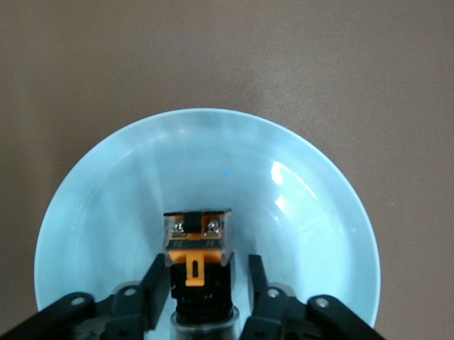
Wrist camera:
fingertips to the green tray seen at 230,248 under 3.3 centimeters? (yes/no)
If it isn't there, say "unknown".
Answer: unknown
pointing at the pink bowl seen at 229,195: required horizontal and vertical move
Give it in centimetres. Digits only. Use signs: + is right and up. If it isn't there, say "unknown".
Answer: unknown
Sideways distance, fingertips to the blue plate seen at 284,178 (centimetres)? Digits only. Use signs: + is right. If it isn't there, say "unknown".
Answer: +4.1
